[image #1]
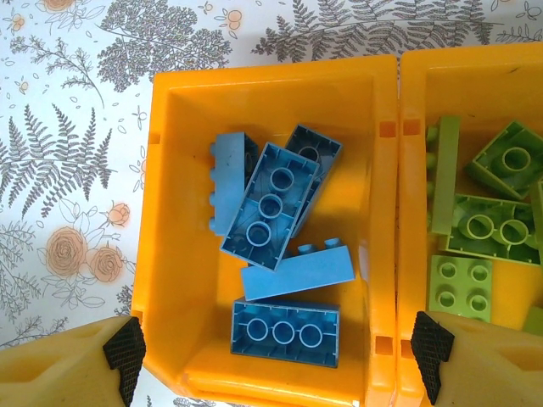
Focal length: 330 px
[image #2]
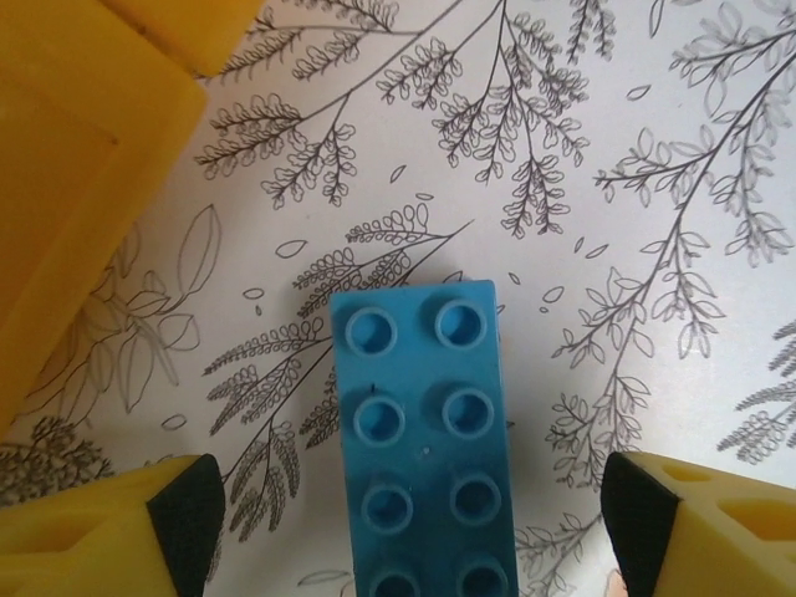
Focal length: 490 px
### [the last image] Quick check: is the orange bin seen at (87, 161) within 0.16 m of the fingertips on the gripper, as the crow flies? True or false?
True.

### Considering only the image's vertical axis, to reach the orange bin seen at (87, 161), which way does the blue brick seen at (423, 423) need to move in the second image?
up

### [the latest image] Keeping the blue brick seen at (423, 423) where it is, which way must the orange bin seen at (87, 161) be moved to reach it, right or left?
right

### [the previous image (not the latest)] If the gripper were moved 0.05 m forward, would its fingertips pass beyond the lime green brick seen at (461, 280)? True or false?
False.

